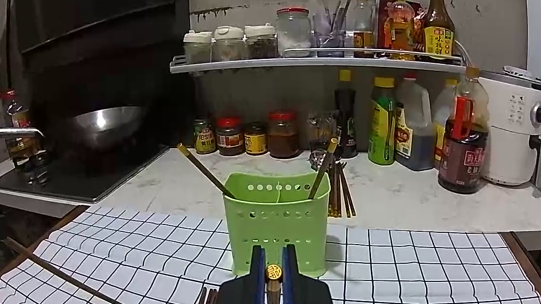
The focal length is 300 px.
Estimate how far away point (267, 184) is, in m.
0.455
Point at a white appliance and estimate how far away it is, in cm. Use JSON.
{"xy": [518, 112], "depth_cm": 54.1}
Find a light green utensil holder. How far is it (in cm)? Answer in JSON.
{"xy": [272, 214], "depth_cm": 38.7}
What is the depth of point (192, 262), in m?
0.460
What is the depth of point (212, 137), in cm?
93.5
